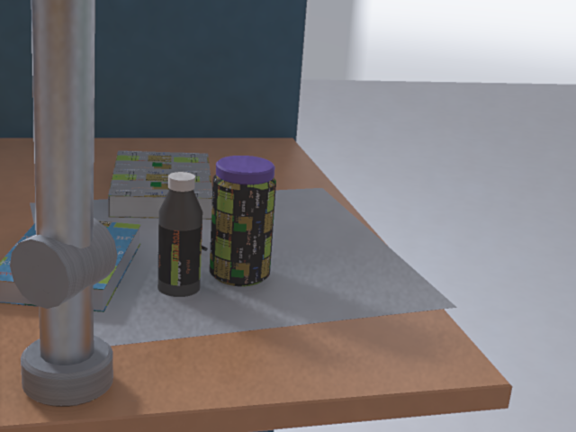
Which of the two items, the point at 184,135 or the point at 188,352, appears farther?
the point at 184,135

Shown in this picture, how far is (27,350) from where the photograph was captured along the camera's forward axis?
0.779 metres

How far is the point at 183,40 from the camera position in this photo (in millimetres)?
1540

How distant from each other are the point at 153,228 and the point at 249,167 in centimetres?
24.7

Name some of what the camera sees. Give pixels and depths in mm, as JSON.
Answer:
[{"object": "book", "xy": [149, 182], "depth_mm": 1246}]

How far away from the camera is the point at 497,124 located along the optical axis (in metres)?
4.986

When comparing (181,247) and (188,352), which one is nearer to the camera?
(188,352)

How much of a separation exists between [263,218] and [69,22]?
1.296 feet

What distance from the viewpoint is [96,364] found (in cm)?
76.6

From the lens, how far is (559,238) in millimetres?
3307

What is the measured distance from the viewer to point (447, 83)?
19.814 ft

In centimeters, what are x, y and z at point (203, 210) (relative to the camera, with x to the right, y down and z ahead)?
(-12.1, -0.8, 120.9)

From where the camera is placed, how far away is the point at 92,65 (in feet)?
2.236

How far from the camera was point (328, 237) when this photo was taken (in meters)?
1.182

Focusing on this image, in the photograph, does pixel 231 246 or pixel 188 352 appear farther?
pixel 231 246

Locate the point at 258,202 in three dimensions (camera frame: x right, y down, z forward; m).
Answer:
(-0.034, -0.015, 0.975)

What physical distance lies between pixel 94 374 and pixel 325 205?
24.05 inches

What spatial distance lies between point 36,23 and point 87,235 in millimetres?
184
